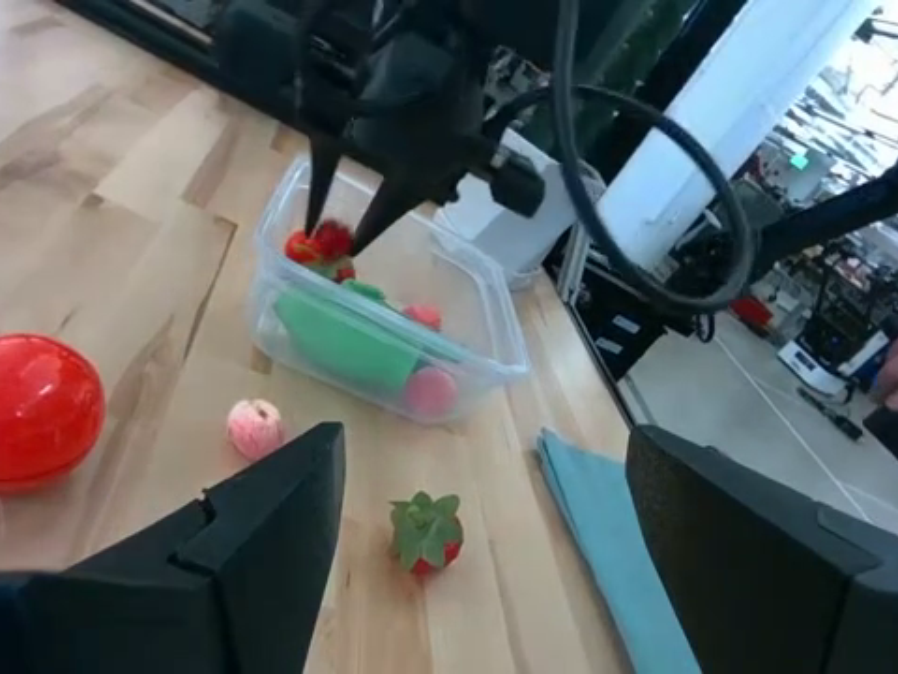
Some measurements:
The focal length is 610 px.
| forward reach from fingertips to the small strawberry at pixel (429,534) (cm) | 13.8 |
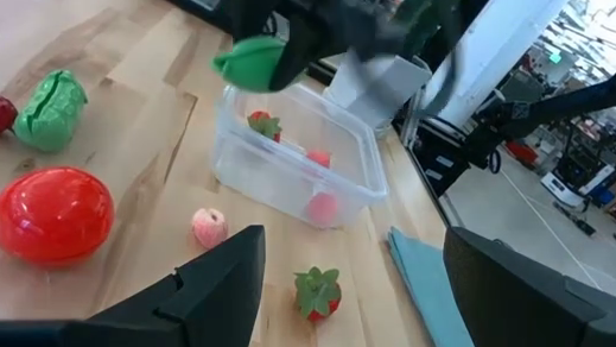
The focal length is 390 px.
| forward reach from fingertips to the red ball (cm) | 7.9 |
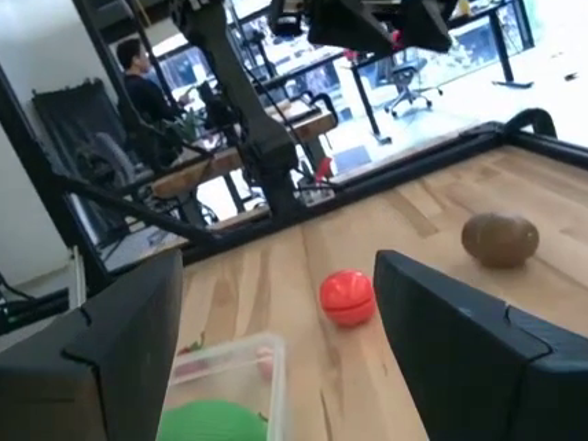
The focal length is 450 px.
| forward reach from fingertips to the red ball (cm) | 27.1 |
